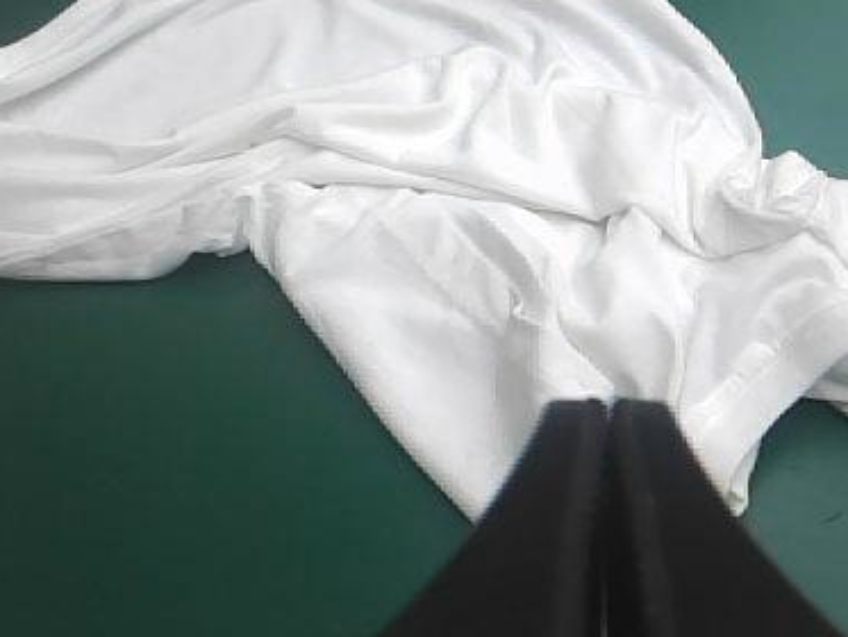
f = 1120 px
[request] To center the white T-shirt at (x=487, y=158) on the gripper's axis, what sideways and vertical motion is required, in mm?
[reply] Left: 53 mm, then down: 102 mm
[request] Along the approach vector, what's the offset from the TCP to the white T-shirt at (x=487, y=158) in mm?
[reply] Around 396 mm
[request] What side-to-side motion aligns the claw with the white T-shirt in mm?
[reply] Left: 53 mm
